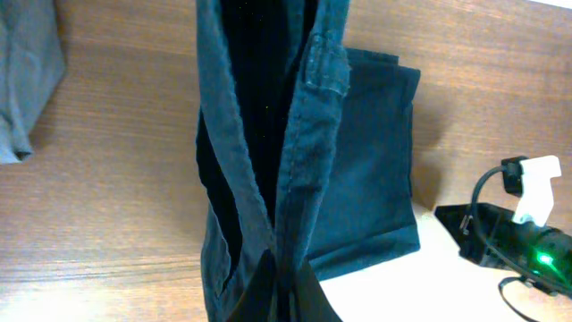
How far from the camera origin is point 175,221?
34.9cm

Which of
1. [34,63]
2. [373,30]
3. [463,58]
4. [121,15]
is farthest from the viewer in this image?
[463,58]

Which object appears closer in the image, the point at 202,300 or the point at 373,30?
the point at 202,300

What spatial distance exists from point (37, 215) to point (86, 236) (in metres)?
0.06

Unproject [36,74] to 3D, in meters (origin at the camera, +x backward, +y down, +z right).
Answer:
(-0.297, -0.090, -0.259)

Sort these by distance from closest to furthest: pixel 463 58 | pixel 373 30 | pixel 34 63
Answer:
pixel 34 63 → pixel 373 30 → pixel 463 58

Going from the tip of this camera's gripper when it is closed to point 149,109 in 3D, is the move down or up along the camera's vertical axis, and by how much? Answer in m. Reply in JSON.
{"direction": "up", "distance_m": 0.095}

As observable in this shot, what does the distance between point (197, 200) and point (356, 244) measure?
196 millimetres

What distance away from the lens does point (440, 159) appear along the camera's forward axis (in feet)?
1.41

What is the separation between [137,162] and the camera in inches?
13.33

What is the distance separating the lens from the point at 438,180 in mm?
428

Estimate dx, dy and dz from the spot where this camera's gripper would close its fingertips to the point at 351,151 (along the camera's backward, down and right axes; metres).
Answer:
(-0.223, -0.045, 0.072)

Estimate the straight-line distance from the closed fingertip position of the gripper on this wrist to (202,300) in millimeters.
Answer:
314

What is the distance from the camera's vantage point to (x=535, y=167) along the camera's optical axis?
0.31 metres

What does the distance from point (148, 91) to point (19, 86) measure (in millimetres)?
119

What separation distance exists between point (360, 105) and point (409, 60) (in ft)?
0.52

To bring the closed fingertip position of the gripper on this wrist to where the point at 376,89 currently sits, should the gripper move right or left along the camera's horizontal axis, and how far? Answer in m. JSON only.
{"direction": "right", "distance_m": 0.100}

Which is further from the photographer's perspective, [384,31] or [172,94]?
[384,31]

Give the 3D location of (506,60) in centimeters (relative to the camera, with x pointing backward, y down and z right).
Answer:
(-45.1, -16.0, 34.5)

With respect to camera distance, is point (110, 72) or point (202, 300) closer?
point (110, 72)

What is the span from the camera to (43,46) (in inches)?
11.74

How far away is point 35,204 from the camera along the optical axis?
1.039 ft

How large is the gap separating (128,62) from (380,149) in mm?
305

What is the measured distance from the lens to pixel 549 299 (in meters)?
0.48

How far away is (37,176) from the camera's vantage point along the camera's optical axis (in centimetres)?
31.6

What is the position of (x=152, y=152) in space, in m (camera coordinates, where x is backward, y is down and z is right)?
(-0.342, -0.011, -0.159)

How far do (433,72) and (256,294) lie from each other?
0.45 meters
